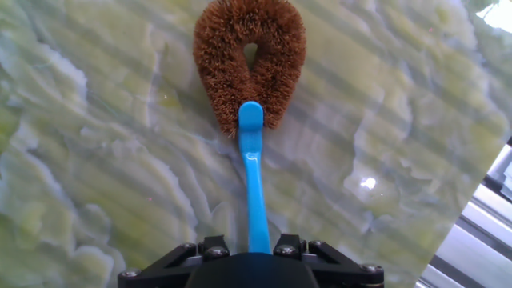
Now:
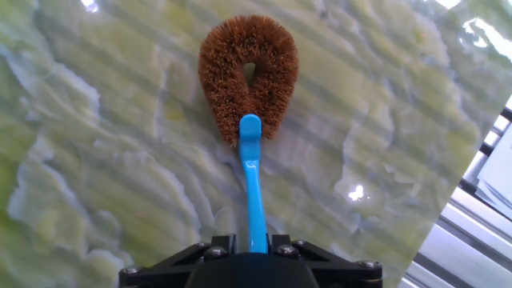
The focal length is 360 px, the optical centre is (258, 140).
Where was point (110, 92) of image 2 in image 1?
[99, 75]
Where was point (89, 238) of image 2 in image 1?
[76, 233]
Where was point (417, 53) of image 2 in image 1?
[440, 34]
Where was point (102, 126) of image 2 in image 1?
[89, 112]
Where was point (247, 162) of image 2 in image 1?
[247, 154]
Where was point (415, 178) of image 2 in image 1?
[434, 174]
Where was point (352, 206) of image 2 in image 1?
[363, 204]
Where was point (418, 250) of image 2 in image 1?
[435, 252]
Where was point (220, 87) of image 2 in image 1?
[217, 71]
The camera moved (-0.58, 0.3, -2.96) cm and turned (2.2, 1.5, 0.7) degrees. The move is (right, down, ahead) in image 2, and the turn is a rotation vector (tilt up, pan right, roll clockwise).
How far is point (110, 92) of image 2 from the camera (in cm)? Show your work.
In image 1: (99, 75)
Lens distortion: small
Corrected for the turn = (99, 75) rotated by (-2.2, -1.5, -0.7) degrees = (88, 91)
Shift in x = 88 - 110 = -22 px
Pixels from centre = 88 - 258 = -170 px
Depth = (focal length * move right - pixels from centre * move ahead) / shift = (360 * (-0.58) - (-170) * (-2.96)) / (-22) = (-208.8 - 503.2) / (-22) = -712 / (-22) = 32.4 cm
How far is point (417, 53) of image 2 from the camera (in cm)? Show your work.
In image 1: (440, 34)
Lens distortion: small
Corrected for the turn = (440, 34) rotated by (-2.2, -1.5, -0.7) degrees = (425, 48)
Shift in x = 425 - 417 = 8 px, too small to triangulate
Depth by eye ≈ 33.6 cm
